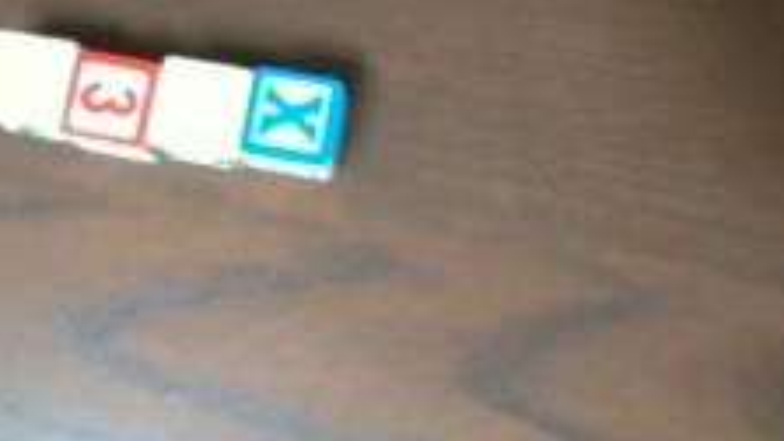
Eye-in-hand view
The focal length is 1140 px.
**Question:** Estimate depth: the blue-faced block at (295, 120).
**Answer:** 36.7 cm

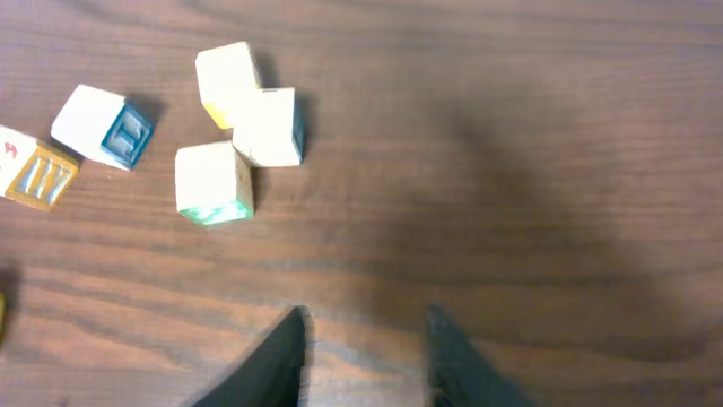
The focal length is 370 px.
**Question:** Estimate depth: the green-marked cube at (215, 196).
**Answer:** 17.5 cm

